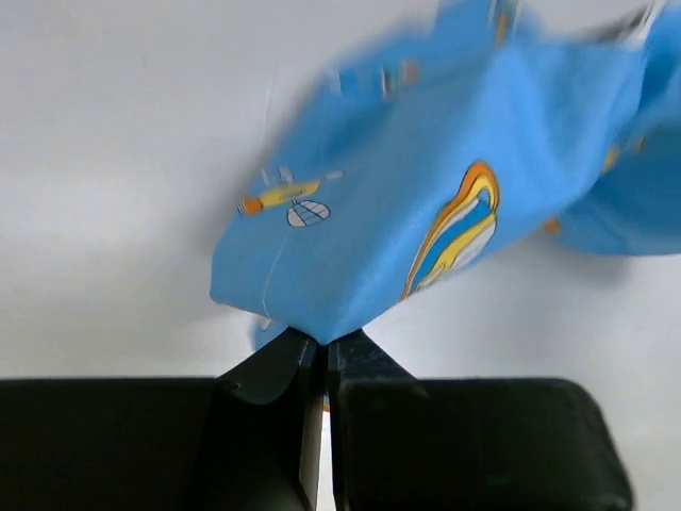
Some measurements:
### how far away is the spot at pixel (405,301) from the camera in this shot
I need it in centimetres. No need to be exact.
31 centimeters.

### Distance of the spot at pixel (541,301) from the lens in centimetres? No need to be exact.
34 centimeters.

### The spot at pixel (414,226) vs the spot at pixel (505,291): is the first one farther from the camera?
No.

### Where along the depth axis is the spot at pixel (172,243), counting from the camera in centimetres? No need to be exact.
26 centimeters.

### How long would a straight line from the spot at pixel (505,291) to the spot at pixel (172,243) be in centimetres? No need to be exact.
25 centimeters.

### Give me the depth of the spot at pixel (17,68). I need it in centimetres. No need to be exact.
23 centimeters.

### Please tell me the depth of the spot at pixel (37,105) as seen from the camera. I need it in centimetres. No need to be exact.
23 centimeters.

